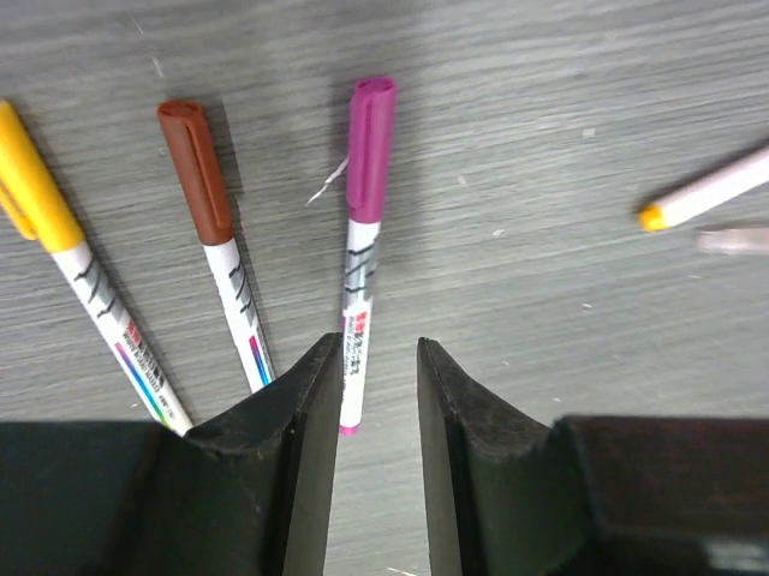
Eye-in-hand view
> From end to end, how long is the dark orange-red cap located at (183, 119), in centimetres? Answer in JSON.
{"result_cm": 4.2}
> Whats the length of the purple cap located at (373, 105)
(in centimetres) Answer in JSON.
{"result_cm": 4.2}
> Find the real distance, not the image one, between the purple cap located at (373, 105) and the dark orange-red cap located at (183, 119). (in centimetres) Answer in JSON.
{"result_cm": 5.1}
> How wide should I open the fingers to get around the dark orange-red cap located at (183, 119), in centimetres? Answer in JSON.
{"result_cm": 1.2}
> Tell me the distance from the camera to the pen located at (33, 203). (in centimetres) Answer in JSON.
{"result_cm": 13.3}
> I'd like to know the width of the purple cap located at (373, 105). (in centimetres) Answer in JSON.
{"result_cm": 1.2}
